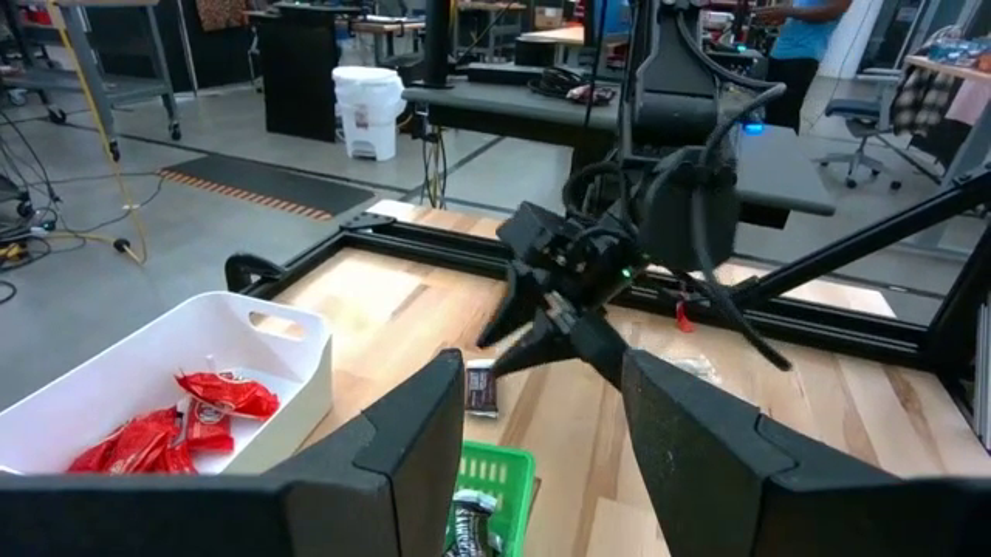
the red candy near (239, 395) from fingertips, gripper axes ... 22.4 cm to the left / 17.0 cm down / 25.4 cm forward.
